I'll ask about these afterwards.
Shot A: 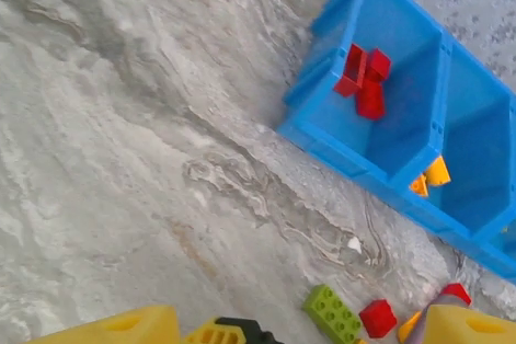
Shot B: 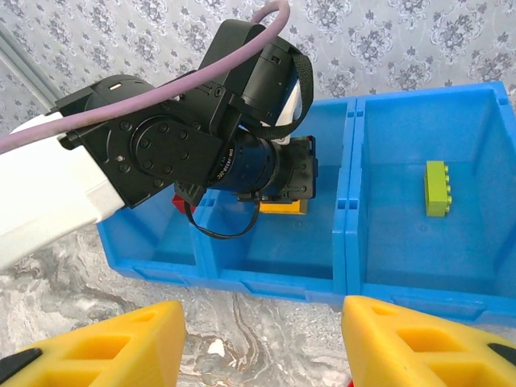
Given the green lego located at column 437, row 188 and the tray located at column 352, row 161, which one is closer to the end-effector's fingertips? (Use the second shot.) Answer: The tray
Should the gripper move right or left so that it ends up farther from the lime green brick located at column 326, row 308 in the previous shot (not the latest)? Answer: Left
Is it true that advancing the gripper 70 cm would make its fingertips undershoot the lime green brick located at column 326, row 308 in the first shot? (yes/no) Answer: No
